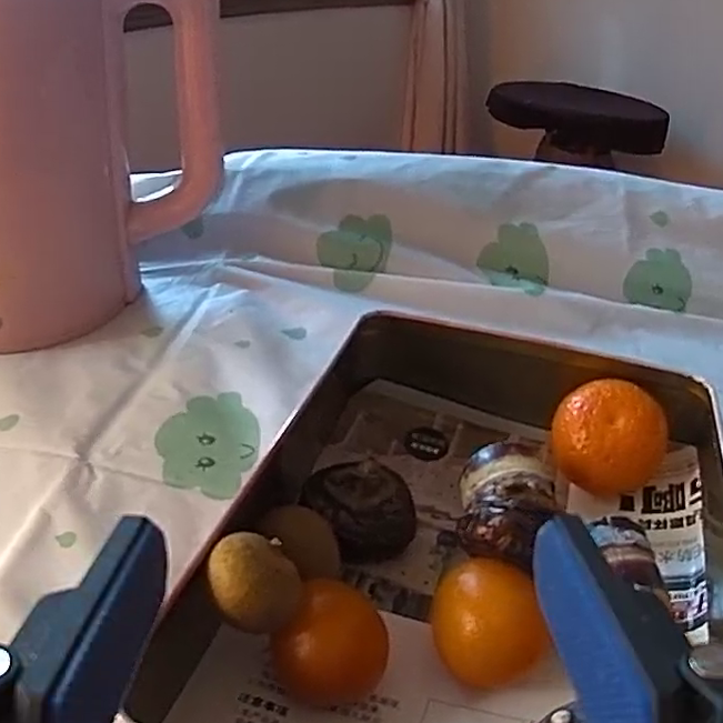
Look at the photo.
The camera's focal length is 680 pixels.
1. Scrolling through this picture from its upper end, which of the yellow-brown round fruit at 253,583 or the pink kettle at 24,222 do you come across first?
(A) the yellow-brown round fruit
(B) the pink kettle
(B)
2. In a depth map from this camera where larger values mean farther, would the yellow-brown round fruit at 253,583 have a larger value than the pink kettle at 24,222?
(A) no
(B) yes
(A)
3. Turn this photo 90° to the right: does the pink kettle at 24,222 end up below or above the yellow-brown round fruit at 253,583?
(A) above
(B) below
(A)
4. Suppose someone stood far beyond both objects, looking straight back toward the camera. Which would be farther from them, the pink kettle at 24,222 or the yellow-brown round fruit at 253,583?
(A) the pink kettle
(B) the yellow-brown round fruit
(B)
5. If the yellow-brown round fruit at 253,583 were tagged 'small' and the pink kettle at 24,222 tagged 'large', would the tags be wrong?
(A) no
(B) yes
(A)
6. If the image were flipped horizontally, which would be further left, the pink kettle at 24,222 or the yellow-brown round fruit at 253,583?
(A) the pink kettle
(B) the yellow-brown round fruit
(B)
